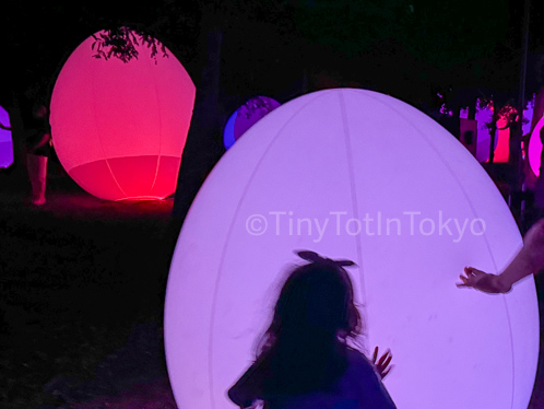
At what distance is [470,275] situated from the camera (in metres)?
2.79

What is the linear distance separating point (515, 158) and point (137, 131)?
33.1 feet

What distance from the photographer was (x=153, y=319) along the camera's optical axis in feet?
25.0

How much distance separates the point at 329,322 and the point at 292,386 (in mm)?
250

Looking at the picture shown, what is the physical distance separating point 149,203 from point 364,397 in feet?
49.9

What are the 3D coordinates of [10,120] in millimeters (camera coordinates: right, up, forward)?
(-8388, 2690, 24543)

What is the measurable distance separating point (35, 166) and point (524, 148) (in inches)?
442

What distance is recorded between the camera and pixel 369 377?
2.47 meters

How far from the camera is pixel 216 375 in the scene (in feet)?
9.91

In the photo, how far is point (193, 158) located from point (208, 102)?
0.84 meters

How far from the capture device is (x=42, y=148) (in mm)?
16522

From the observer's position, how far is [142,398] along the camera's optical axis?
5532mm

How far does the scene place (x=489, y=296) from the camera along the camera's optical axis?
116 inches

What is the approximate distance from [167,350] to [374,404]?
126cm

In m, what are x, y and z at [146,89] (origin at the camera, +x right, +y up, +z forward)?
(-2.71, 2.53, 16.27)

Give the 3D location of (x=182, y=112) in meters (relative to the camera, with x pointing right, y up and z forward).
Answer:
(-2.01, 2.12, 16.92)

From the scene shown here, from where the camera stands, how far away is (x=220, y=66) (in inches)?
370

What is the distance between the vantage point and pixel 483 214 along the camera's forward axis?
10.1 feet
